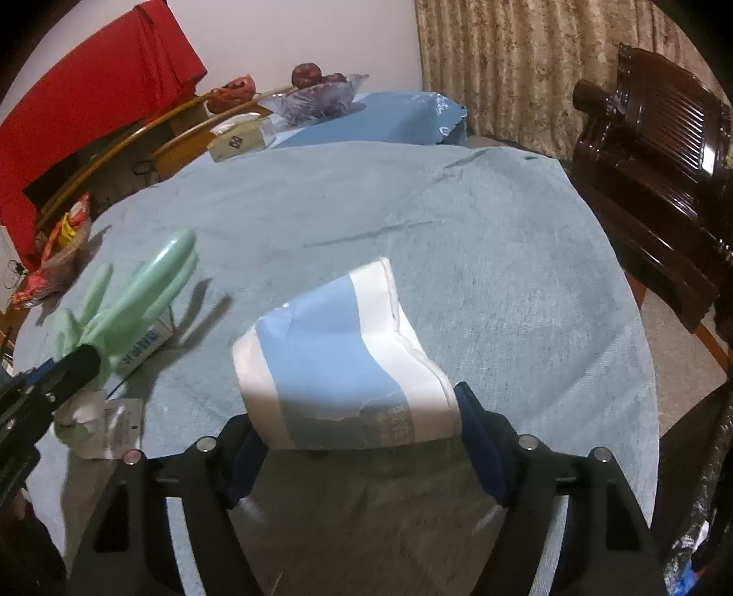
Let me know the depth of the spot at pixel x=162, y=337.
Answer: ~165 millimeters
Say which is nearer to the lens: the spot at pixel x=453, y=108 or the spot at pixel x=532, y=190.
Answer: the spot at pixel x=532, y=190
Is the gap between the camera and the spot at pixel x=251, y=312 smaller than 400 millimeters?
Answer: yes
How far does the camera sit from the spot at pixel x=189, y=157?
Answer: ~895 millimeters
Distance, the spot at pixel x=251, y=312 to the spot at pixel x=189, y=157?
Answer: ~1199 millimeters
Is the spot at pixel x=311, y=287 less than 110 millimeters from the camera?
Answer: no
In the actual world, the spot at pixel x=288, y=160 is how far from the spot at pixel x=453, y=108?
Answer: ~614 millimeters
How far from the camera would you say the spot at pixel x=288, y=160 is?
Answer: ~344 millimeters
